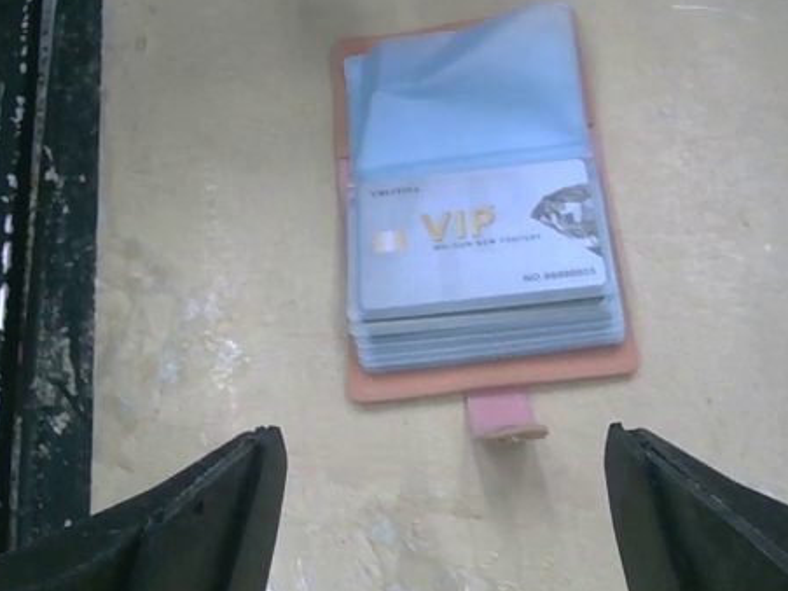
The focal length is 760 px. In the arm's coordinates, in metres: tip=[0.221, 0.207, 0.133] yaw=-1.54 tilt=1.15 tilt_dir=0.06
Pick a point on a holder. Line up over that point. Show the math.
Holder: at (479, 201)
Where the gripper would land: (473, 473)
Offset right in the picture: about 0.004 m
Offset up in the picture: about 0.096 m
Picture right, in the arm's axes = (cos(yaw), sin(yaw)) = (cos(-1.54), sin(-1.54)) = (0.031, -1.000)
Picture up, in the arm's axes = (-sin(yaw), cos(yaw)) = (1.000, 0.031)
Move = offset right * picture right + offset up * picture up = 0.004 * (0.031, -1.000) + 0.096 * (1.000, 0.031) = (0.096, -0.001) m
New position = tip + move = (0.221, 0.207) + (0.096, -0.001) = (0.317, 0.206) m
Distance to move = sqrt(0.096^2 + (-0.001)^2) = 0.096 m
Lined up before moving (within 0.02 m)? 0.096 >= 0.02, so no
